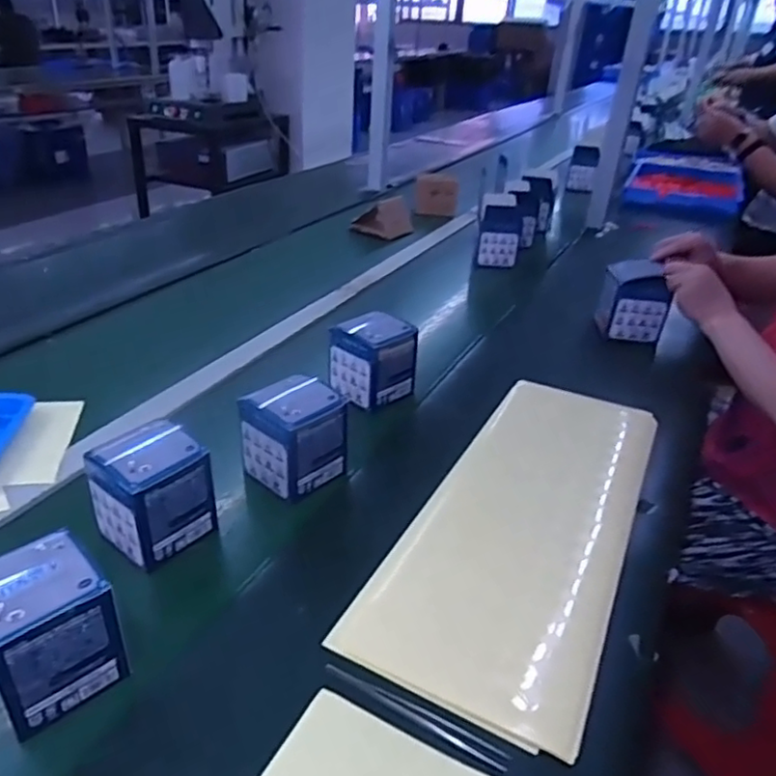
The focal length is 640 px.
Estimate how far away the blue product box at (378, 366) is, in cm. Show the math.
Endpoints: (374, 311), (374, 408)
Real size ≈ 12.7 cm
Size in pixels = 408 - 311 = 97 px
Depth = focal length * real size / size in pixels = 640 * 12.7 / 97 = 83.8 cm
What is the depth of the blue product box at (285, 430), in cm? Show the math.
Endpoints: (292, 376), (292, 501)
Real size ≈ 13.2 cm
Size in pixels = 501 - 376 = 125 px
Depth = focal length * real size / size in pixels = 640 * 13.2 / 125 = 67.6 cm
